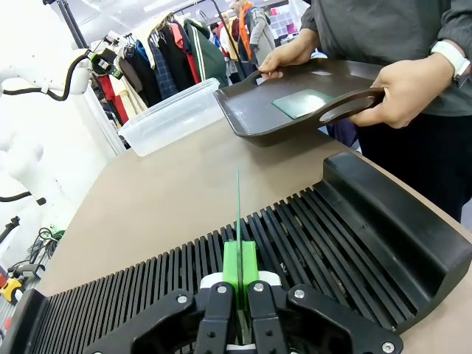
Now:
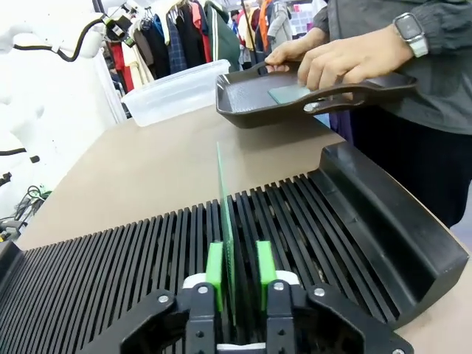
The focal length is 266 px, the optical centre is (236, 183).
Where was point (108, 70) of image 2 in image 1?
[99, 102]
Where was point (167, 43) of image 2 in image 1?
[153, 67]
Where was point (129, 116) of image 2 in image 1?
[128, 147]
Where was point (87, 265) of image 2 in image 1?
[115, 304]
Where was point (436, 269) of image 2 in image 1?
[445, 265]
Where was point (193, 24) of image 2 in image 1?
[176, 45]
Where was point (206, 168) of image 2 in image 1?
[213, 193]
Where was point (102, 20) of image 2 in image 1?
[86, 56]
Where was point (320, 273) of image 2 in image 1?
[340, 284]
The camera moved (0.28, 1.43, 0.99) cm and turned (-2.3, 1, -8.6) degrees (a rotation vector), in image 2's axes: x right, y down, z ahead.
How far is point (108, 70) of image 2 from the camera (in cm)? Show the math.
Same point in image 1: (99, 102)
Lens distortion: too large to triangulate
Depth ≈ 200.8 cm
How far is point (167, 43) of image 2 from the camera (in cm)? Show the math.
Same point in image 1: (153, 67)
Lens distortion: too large to triangulate
Depth ≈ 165.0 cm
